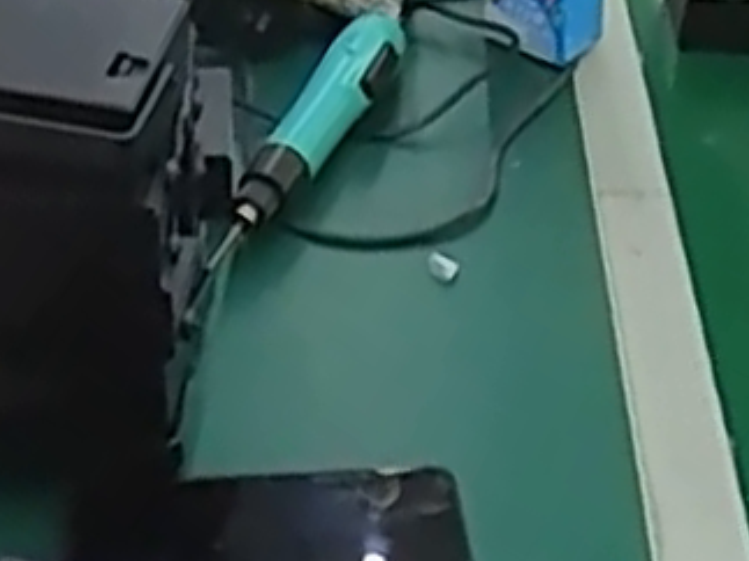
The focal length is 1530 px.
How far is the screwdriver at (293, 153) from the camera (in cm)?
84.2
